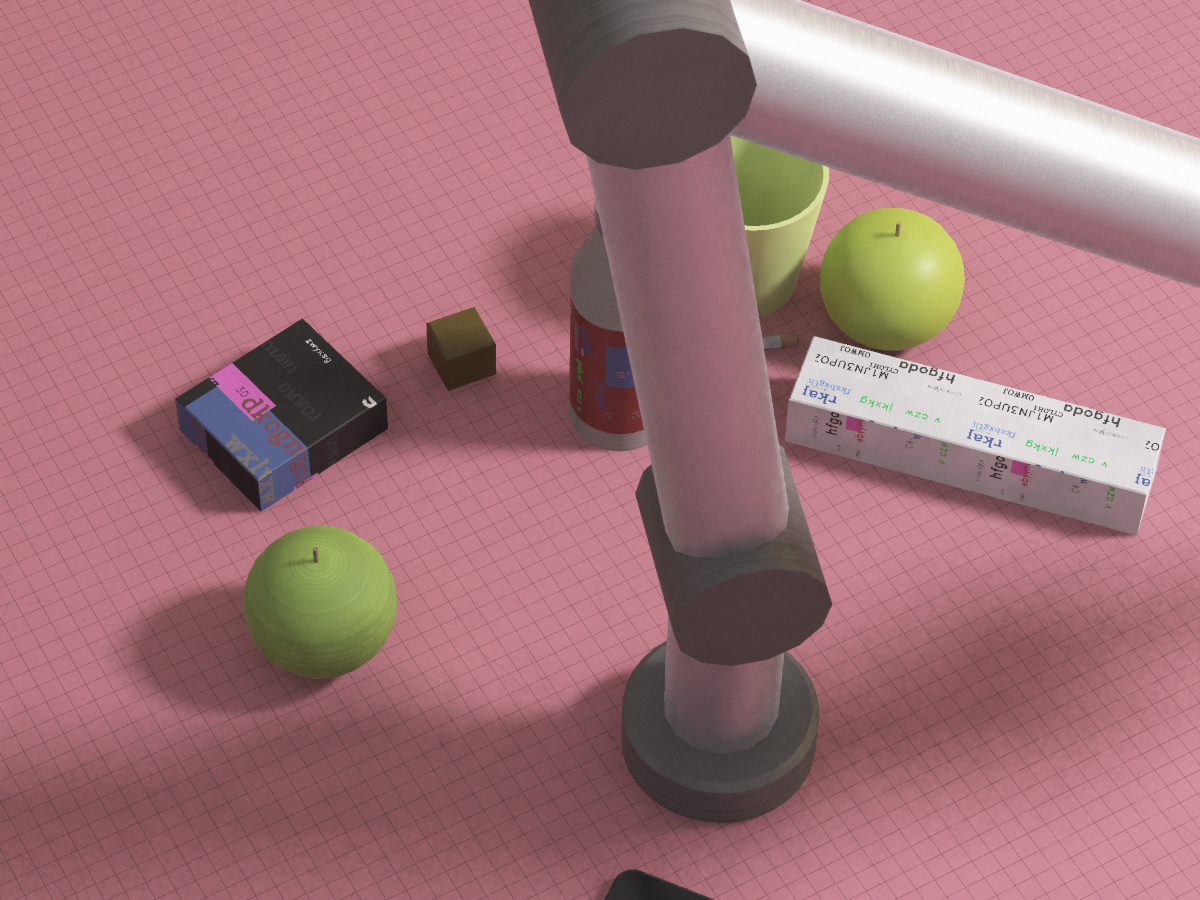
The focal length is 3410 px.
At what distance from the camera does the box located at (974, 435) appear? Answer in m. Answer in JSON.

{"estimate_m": 1.77}

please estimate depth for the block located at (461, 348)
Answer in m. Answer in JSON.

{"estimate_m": 1.81}

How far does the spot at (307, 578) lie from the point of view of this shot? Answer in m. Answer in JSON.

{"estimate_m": 1.67}

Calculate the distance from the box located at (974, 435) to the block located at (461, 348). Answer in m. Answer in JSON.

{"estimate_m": 0.27}

